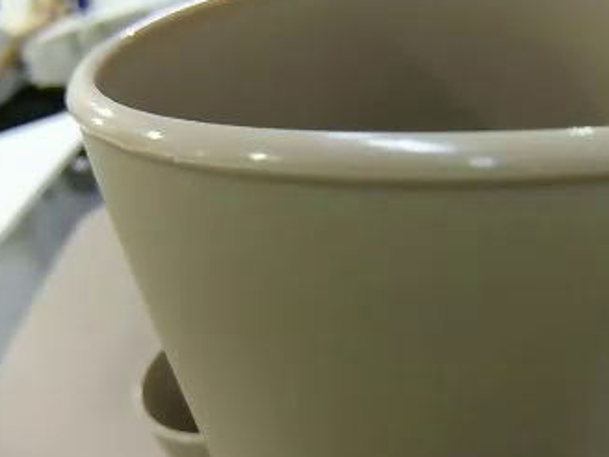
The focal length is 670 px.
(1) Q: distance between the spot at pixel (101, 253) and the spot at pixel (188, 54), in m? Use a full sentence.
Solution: The spot at pixel (101, 253) and the spot at pixel (188, 54) sit about 0.736 meters from each other.
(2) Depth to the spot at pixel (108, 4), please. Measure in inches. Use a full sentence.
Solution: The spot at pixel (108, 4) appears at a camera distance of 137.5 inches.
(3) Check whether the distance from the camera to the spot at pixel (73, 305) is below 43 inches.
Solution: Yes
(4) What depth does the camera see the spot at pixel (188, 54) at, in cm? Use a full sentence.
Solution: The distance from the camera to the spot at pixel (188, 54) is 8.9 centimeters.
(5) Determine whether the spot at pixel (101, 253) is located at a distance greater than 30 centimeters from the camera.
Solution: Yes
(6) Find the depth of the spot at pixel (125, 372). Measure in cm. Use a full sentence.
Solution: Seen from the camera, the spot at pixel (125, 372) lies at a depth of 57.1 centimeters.
